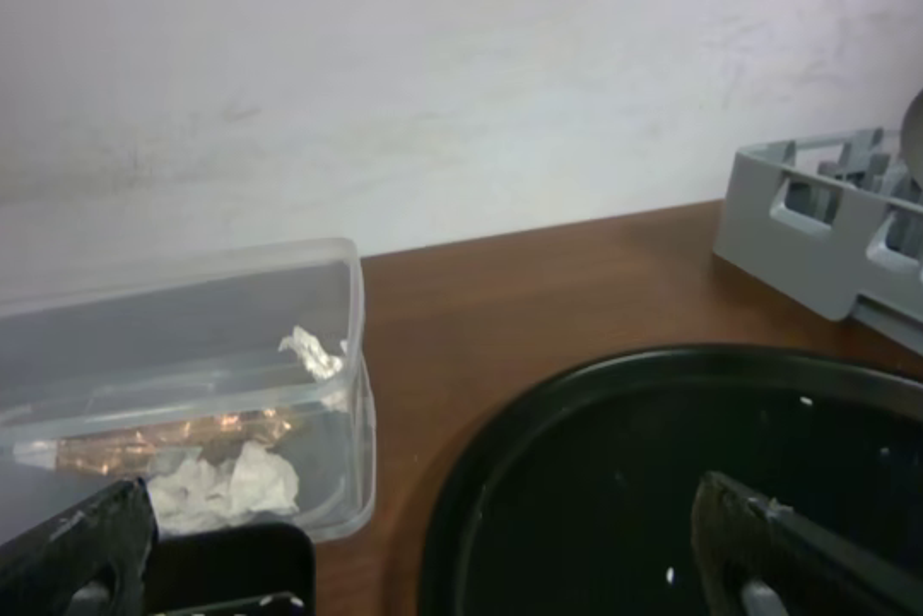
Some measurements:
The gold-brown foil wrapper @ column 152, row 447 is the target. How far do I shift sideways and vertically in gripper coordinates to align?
You'd move 16.4 centimetres left and 14.8 centimetres down.
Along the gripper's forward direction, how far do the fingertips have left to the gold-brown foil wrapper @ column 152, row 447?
Close to 19.0 centimetres.
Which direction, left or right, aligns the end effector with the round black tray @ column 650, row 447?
Right, I think.
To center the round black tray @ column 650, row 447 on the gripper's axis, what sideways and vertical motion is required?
Move 13.6 centimetres right and 15.1 centimetres down.
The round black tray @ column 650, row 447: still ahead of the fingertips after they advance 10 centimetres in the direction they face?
yep
